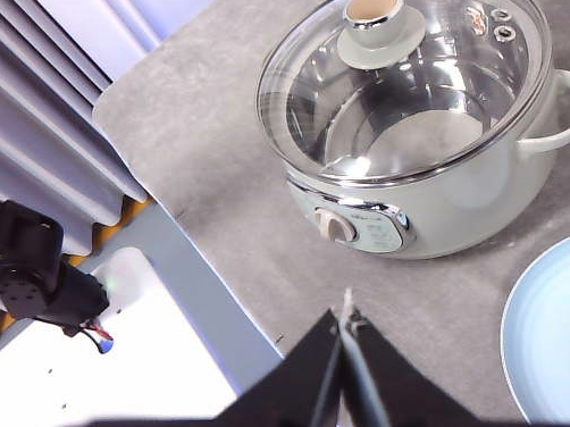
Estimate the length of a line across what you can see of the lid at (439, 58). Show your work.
True size: about 23.5 cm
Edges: (269, 138), (540, 11)
Size in the image = sqrt((540 - 269)^2 + (138 - 11)^2) = 299 px
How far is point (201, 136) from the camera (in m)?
0.664
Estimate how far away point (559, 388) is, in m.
0.375
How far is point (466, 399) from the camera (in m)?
0.398
